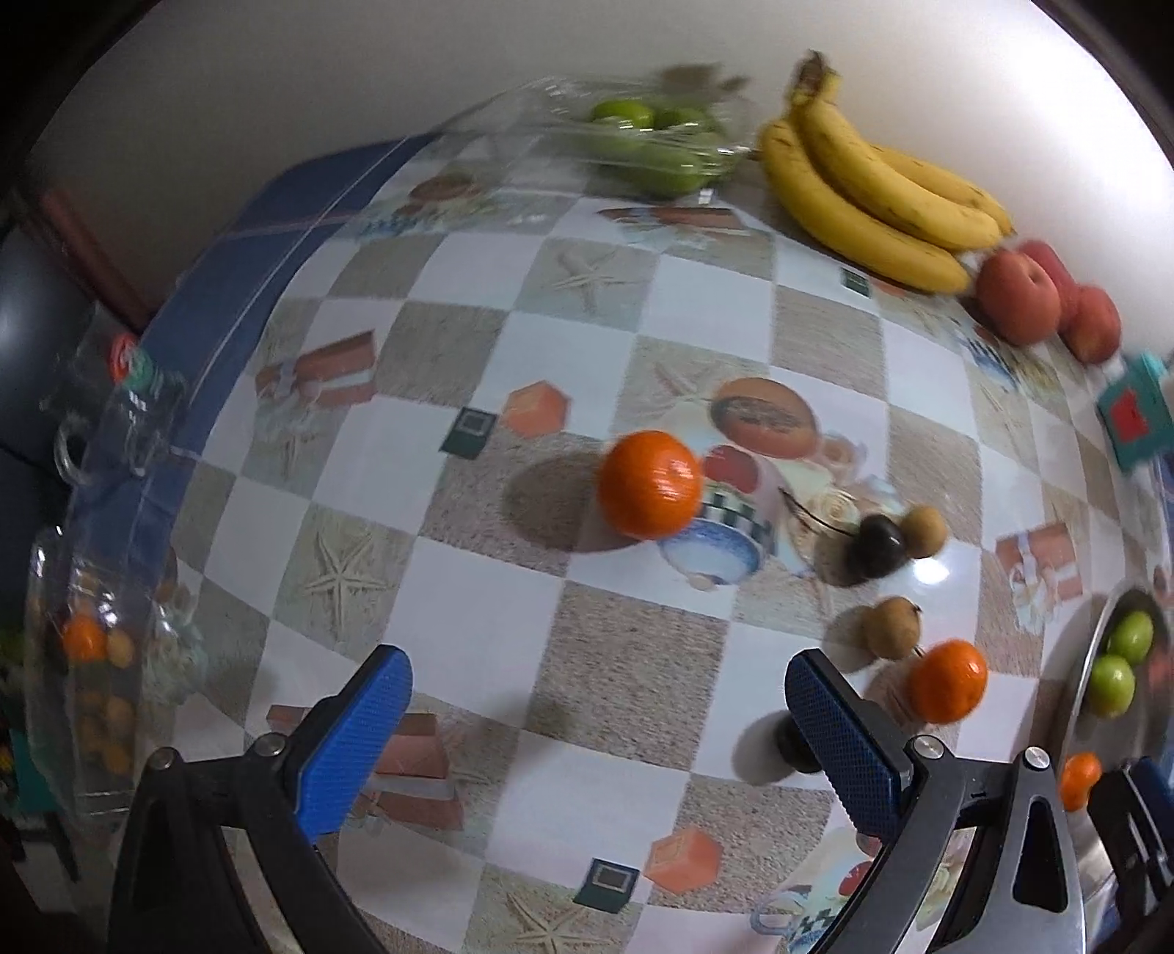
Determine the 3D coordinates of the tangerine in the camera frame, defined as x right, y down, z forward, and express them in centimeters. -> (1.9, -1.1, 15.1)
